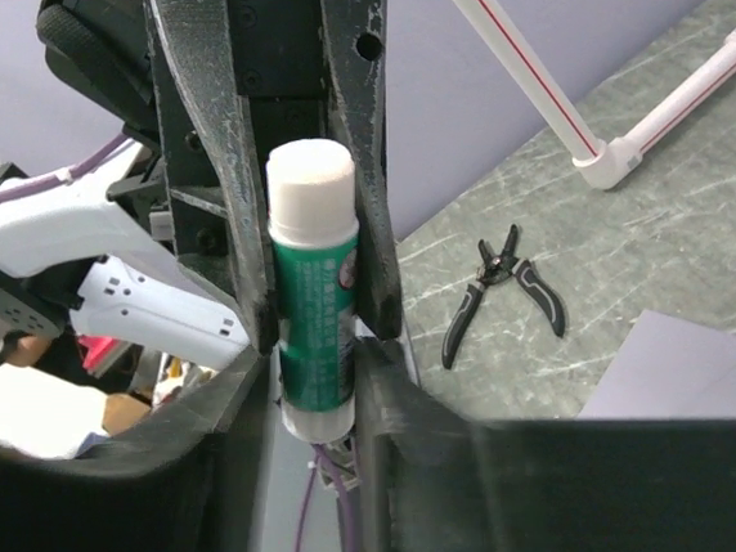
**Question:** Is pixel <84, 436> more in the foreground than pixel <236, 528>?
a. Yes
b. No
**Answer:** b

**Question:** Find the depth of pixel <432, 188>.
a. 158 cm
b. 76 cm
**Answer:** b

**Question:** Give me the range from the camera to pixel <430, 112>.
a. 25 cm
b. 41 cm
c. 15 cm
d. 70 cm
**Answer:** d

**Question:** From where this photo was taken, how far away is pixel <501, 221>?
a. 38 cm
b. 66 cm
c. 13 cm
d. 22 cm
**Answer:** b

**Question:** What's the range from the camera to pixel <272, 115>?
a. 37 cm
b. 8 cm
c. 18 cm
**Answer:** c

